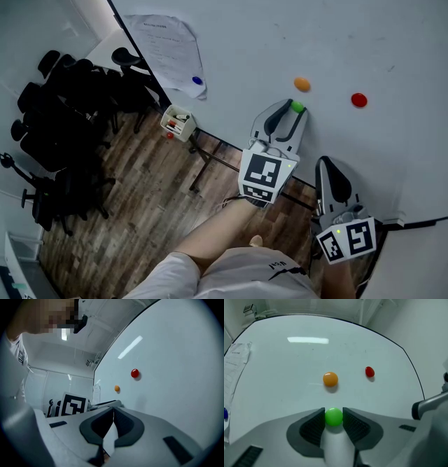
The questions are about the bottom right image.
Input: Give me the width of the orange magnet near column 330, row 379, please. [inches] No need to be exact. Answer in JSON.
Output: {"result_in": 1}
Input: Would you say the orange magnet near column 330, row 379 or the round green magnet near column 334, row 416 is farther from the camera? Answer in JSON.
Output: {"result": "orange magnet"}
